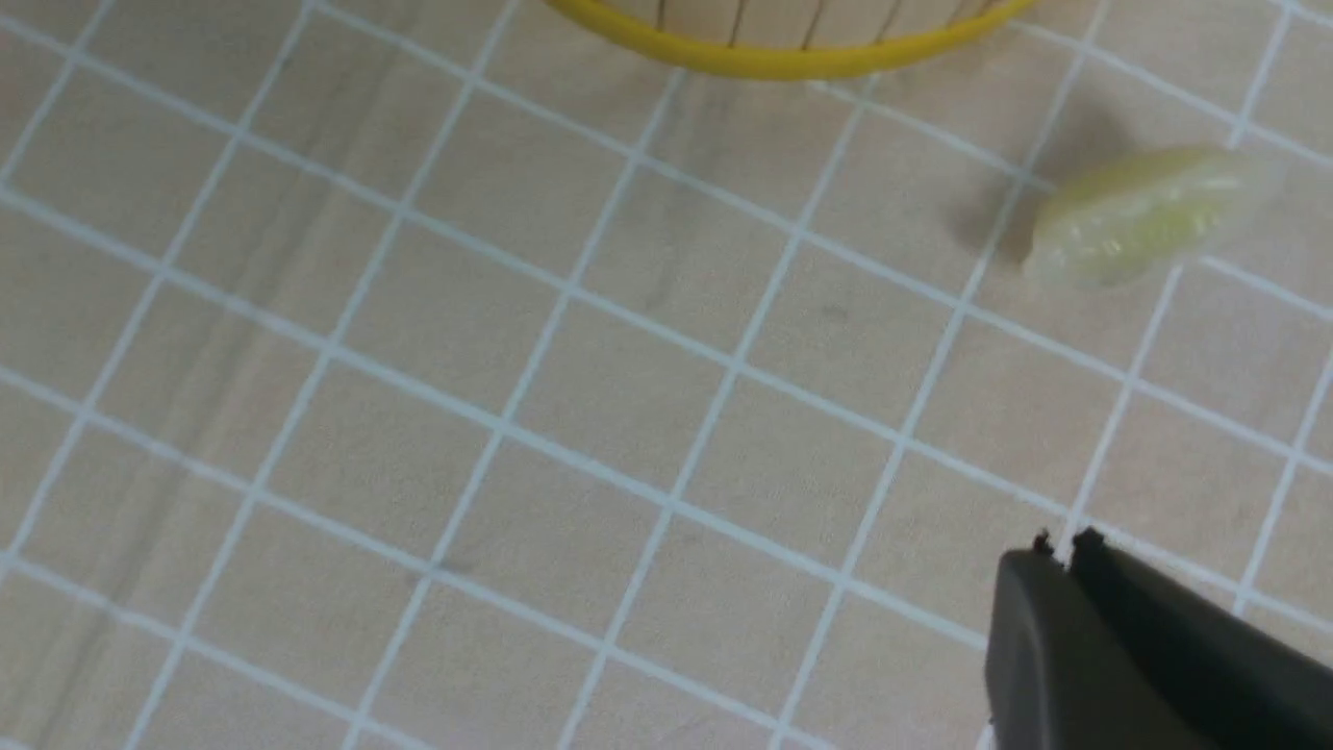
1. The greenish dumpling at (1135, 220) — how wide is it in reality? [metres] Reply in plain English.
To fit around the greenish dumpling at (1135, 220), the fingers should spread 0.031 metres.
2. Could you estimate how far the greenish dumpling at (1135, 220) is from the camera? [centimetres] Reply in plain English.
The greenish dumpling at (1135, 220) appears at a camera distance of 24.4 centimetres.
